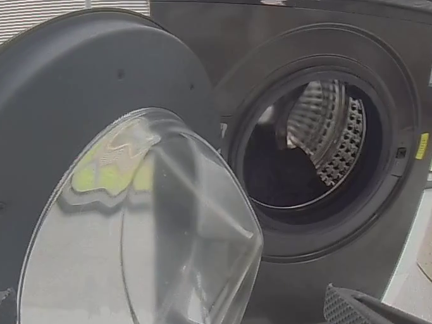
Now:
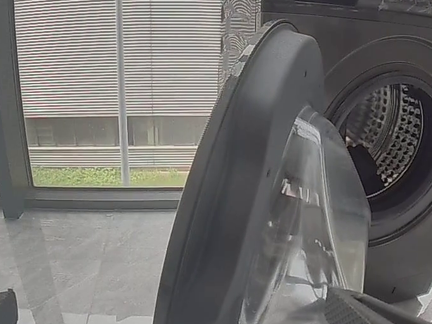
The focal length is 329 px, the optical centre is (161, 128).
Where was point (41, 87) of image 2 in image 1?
hidden
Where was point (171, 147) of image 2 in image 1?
hidden
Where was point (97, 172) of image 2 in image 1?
hidden
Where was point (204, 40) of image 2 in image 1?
hidden
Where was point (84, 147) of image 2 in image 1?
hidden
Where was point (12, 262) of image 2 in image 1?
out of view
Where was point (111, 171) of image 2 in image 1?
hidden
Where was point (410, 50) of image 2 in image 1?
[340, 41]
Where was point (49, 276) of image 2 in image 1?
out of view
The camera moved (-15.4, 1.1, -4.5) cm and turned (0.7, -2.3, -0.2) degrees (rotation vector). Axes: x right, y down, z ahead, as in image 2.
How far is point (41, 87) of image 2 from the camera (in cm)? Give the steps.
Match in image 1: hidden, so can't triangulate
Depth ~ 117.8 cm
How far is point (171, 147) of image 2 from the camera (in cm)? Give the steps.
Match in image 1: hidden, so can't triangulate
Depth ~ 124.8 cm
